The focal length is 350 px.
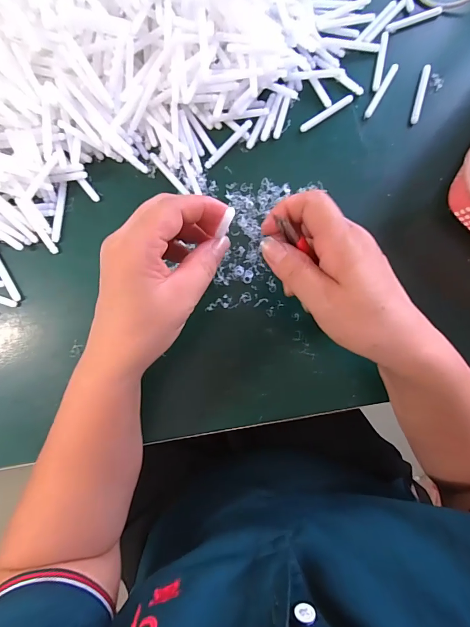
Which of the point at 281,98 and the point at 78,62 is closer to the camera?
the point at 78,62

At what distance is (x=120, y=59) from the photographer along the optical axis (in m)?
0.30

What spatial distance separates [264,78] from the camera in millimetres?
323

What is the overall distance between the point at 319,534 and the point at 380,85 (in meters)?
0.40

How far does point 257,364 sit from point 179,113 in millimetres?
247

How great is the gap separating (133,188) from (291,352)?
0.22 meters

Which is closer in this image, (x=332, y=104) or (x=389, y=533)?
(x=389, y=533)

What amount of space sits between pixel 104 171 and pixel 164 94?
8.9 centimetres

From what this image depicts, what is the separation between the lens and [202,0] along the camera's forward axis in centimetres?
29.6

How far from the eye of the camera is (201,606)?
0.20 metres

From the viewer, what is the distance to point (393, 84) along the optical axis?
343 mm

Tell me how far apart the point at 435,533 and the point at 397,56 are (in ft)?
1.35

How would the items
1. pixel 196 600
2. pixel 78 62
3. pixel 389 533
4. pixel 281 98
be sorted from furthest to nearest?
pixel 281 98 > pixel 78 62 > pixel 389 533 > pixel 196 600

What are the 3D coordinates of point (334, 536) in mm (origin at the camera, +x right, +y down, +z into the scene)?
(67, 149, 235)

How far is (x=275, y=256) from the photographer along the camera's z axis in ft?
0.79

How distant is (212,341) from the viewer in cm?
33.0

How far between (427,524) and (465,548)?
2.6cm

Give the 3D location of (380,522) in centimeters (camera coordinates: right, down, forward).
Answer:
(10.1, 14.5, 24.5)

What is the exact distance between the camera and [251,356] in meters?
0.33

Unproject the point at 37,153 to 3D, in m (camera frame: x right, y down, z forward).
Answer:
(-0.175, -0.141, 0.311)

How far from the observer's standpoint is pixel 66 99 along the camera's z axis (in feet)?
1.01

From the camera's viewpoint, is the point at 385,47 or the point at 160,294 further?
the point at 385,47

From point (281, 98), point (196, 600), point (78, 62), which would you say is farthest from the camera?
point (281, 98)
